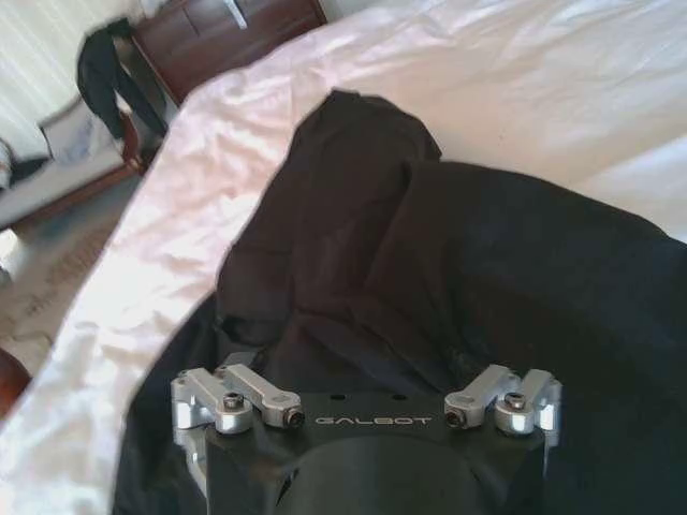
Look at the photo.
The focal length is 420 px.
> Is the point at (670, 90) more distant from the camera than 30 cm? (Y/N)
Y
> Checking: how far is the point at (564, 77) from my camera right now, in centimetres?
52.6 cm
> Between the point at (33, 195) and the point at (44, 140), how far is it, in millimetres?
737 mm
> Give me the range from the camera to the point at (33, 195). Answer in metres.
2.896 m
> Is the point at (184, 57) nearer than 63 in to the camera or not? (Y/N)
N
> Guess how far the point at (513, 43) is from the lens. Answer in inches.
26.1 in
